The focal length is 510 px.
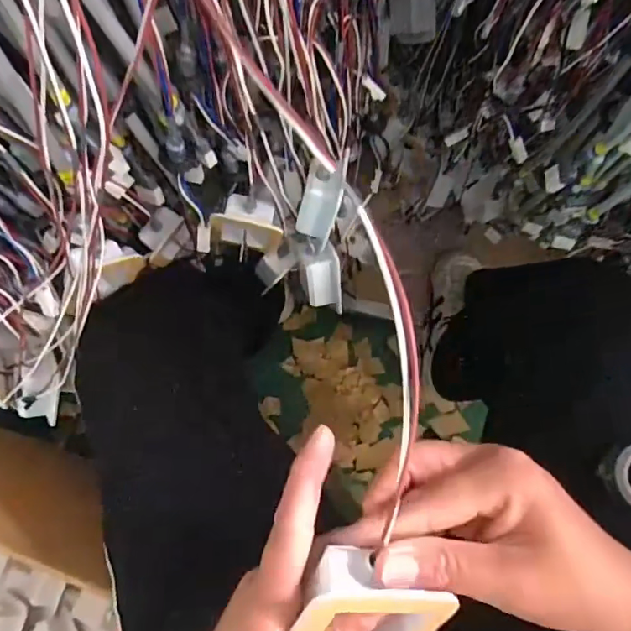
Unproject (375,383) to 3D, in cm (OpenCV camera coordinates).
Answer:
(11.4, 12.9, 97.7)

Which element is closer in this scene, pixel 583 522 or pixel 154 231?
pixel 583 522

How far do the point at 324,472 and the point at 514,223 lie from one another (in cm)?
57.8

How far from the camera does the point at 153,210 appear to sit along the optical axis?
1.621 ft

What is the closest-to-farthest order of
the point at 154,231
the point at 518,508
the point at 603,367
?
the point at 518,508
the point at 154,231
the point at 603,367

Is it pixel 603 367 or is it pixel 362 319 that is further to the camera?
pixel 362 319

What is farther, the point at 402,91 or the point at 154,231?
the point at 402,91

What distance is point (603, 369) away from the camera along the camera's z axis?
1.962 ft

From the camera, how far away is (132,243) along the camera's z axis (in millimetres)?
522

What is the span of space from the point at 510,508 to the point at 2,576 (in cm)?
75.2

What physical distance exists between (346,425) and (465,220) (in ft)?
1.410

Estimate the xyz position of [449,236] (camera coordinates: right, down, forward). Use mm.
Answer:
(223, -132, 854)

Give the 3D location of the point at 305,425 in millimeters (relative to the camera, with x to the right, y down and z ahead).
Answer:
(-18, 205, 959)

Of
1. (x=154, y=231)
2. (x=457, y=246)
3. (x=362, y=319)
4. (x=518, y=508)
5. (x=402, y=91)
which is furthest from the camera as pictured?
(x=362, y=319)

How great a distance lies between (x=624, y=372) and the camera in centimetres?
58.7

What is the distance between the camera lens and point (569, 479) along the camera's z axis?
623 mm

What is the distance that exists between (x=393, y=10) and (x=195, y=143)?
401 millimetres

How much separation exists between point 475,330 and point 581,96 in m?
0.341

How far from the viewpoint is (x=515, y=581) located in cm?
20.9

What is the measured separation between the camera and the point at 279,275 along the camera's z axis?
536 millimetres

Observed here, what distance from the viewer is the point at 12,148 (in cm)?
34.5

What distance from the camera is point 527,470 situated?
0.223 metres

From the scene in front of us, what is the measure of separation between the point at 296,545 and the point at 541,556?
0.102 metres
